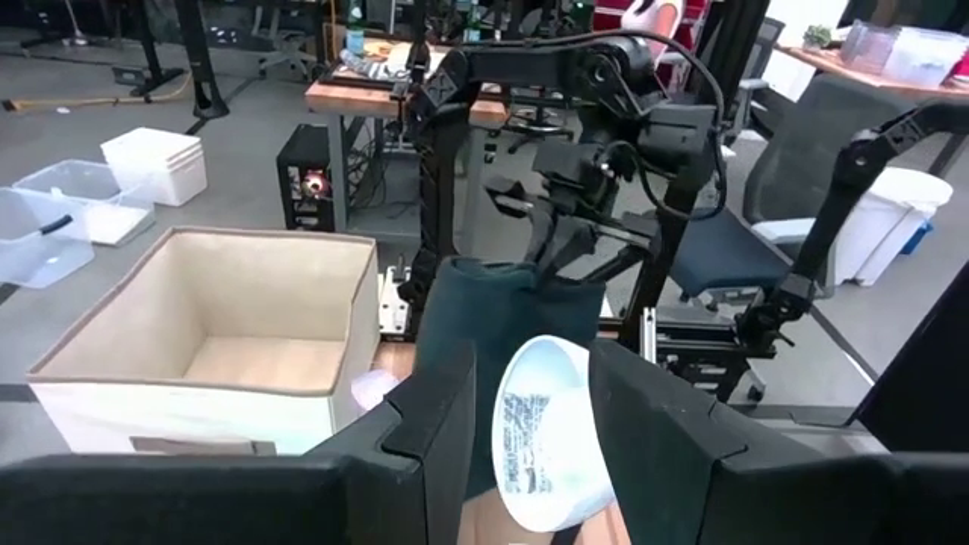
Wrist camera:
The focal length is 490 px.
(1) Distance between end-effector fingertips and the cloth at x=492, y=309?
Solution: Around 14.3 inches to the cloth at x=492, y=309.
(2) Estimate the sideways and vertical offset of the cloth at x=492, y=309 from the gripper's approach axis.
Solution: Move 0.3 inches left and 5.3 inches down.
